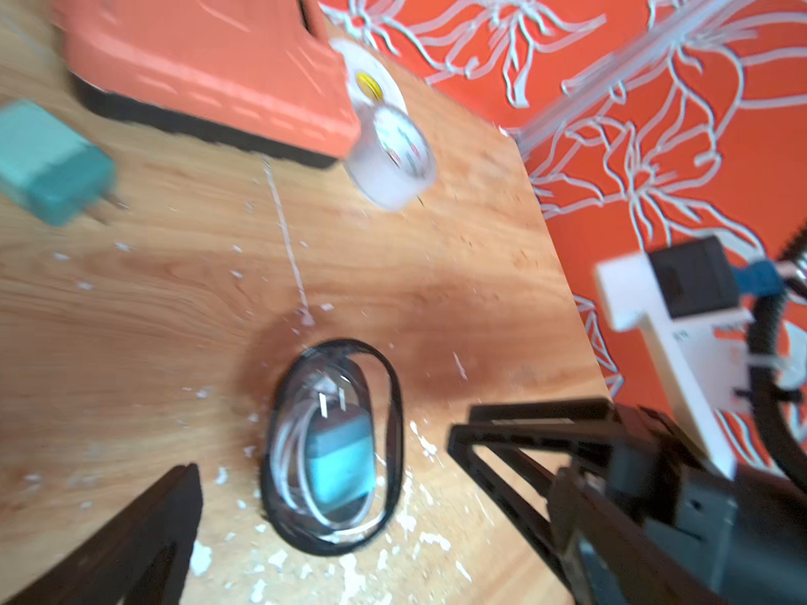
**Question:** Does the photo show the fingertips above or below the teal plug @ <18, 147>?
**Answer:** Below

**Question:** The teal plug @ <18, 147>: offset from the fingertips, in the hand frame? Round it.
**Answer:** Left: 17 cm; up: 7 cm; forward: 11 cm

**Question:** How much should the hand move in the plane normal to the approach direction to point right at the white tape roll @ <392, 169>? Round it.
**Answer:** Right: 1 cm; up: 4 cm

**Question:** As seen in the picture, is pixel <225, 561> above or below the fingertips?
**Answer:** Below

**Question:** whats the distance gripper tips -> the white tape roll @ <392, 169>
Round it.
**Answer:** 28 cm

